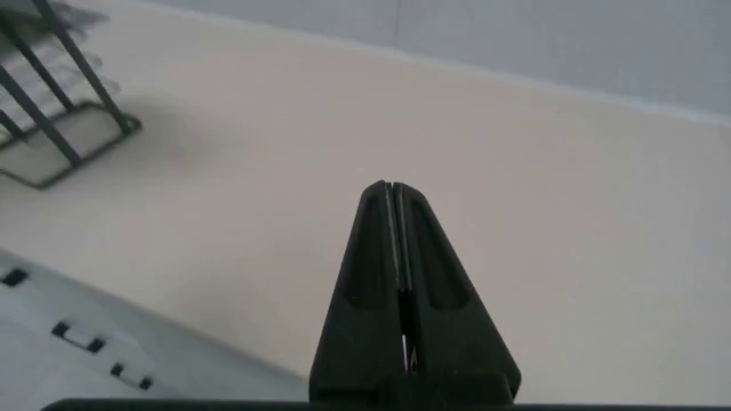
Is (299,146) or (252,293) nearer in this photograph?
(252,293)

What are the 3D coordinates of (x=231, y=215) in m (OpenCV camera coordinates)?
(-0.144, 0.012, 0.406)

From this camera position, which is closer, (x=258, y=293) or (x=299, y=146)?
(x=258, y=293)

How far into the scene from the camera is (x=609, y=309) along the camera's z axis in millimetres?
357

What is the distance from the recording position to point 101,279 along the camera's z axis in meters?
0.362

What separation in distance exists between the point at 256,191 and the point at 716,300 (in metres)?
0.485

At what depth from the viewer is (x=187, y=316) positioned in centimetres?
34.4

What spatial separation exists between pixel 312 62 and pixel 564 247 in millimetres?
441

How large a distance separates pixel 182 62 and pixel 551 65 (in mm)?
565

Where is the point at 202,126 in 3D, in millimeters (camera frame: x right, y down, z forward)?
(-210, -102, 487)

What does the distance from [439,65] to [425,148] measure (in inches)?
7.59

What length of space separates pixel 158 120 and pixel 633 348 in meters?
0.591

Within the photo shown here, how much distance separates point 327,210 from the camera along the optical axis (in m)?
0.411

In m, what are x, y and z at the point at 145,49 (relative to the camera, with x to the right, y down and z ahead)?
(-0.346, -0.246, 0.590)

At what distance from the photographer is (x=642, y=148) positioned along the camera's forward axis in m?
0.497

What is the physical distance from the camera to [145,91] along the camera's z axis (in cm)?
52.4

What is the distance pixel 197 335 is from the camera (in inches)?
13.50

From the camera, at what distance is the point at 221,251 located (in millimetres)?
380

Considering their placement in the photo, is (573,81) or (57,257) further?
(573,81)

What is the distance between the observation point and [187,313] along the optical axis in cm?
34.5

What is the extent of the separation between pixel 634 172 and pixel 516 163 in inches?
5.96
